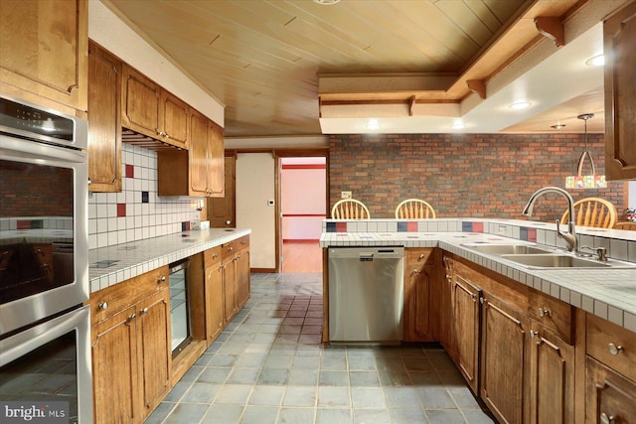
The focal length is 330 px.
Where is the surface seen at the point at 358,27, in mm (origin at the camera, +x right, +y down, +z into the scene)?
(261, -1200, 2119)

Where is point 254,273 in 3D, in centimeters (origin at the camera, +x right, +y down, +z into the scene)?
(-105, 102, 543)

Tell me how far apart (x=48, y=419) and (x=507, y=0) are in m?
2.75

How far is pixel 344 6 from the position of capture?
1.88 meters

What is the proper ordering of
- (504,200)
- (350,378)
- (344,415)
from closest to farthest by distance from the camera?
1. (344,415)
2. (350,378)
3. (504,200)

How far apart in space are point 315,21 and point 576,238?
1960 millimetres

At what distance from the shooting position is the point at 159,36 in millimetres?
2205

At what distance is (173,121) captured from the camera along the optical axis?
254cm

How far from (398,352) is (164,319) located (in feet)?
5.53

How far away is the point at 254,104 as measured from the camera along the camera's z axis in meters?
3.85

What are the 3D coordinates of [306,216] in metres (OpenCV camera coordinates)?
(-0.33, 0.14, 9.49)

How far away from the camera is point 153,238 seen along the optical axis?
2637 millimetres

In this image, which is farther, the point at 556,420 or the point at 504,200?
the point at 504,200

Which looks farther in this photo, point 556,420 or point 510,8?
point 510,8

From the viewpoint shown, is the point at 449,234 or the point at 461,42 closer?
the point at 461,42

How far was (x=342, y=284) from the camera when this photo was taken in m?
2.51

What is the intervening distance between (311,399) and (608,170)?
1.85 m

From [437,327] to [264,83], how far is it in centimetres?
264

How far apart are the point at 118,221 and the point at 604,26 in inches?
112

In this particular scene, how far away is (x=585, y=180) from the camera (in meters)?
4.10

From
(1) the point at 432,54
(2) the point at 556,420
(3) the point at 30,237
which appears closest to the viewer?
(3) the point at 30,237

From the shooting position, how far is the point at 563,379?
1099 mm

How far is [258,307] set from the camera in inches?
142
